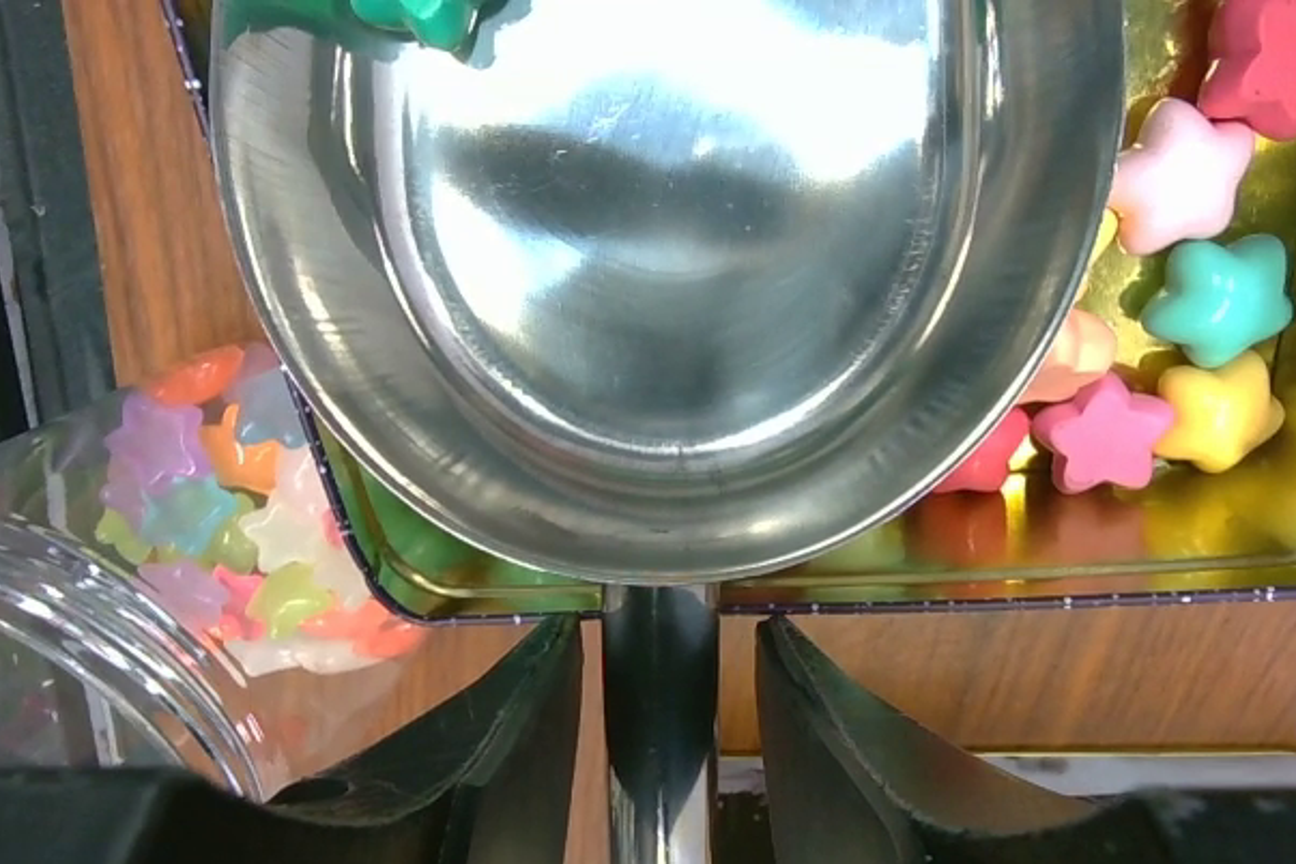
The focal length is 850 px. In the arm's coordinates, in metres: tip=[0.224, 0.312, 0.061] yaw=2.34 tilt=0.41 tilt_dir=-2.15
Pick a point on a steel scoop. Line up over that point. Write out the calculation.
Steel scoop: pixel (658, 258)
Going straight down, the gripper lands at: (667, 630)
Offset right in the image ≈ -0.002 m
Offset up in the image ≈ 0.062 m
Image right, in the arm's axes = (cos(yaw), sin(yaw)) = (cos(2.34), sin(2.34)) = (-0.696, 0.718)
Image up, in the arm's axes = (-sin(yaw), cos(yaw)) = (-0.718, -0.696)
Move = offset right × image right + offset up × image up = -0.002 × (-0.696, 0.718) + 0.062 × (-0.718, -0.696) = (-0.043, -0.045) m
Goal = tip + move = (0.224, 0.312) + (-0.043, -0.045) = (0.181, 0.267) m
Length of the move = √((-0.043)² + (-0.045)²) = 0.062 m
Lined up before moving (within 0.02 m)? 0.062 ≥ 0.02, so no
